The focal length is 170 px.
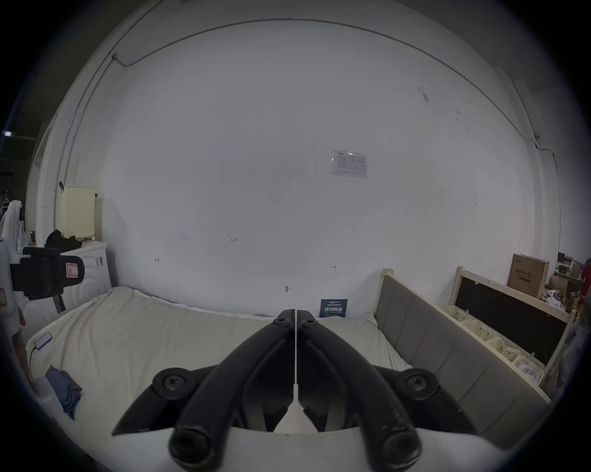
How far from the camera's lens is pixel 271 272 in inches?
40.56

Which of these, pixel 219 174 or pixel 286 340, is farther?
pixel 219 174

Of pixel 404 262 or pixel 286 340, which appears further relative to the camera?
pixel 404 262

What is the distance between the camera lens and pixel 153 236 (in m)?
1.00

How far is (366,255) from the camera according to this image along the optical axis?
102.5 cm

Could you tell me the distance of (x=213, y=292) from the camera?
3.405 feet

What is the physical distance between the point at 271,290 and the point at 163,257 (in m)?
0.81

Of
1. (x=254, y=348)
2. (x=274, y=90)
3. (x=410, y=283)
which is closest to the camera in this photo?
(x=254, y=348)

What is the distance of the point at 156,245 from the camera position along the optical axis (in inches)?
39.68

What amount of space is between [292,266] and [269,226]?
0.27 metres

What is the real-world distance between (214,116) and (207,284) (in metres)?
1.13

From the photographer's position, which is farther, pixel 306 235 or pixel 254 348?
pixel 306 235

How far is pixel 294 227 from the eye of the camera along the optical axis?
3.300ft

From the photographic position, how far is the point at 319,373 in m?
0.07

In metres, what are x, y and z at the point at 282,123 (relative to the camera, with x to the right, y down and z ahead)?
(-0.081, -0.699, 0.937)

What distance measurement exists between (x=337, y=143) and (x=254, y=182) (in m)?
0.56

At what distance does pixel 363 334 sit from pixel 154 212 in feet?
5.13

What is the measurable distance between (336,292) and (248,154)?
1.01m

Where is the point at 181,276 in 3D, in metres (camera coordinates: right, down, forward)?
(-0.792, 0.280, 1.028)

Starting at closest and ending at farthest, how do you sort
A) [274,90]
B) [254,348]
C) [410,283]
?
1. [254,348]
2. [274,90]
3. [410,283]

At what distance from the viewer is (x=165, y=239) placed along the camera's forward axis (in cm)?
100.4

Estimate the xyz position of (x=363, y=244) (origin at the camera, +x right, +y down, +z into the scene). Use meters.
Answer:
(0.419, 0.052, 1.019)

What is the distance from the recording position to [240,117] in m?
0.93
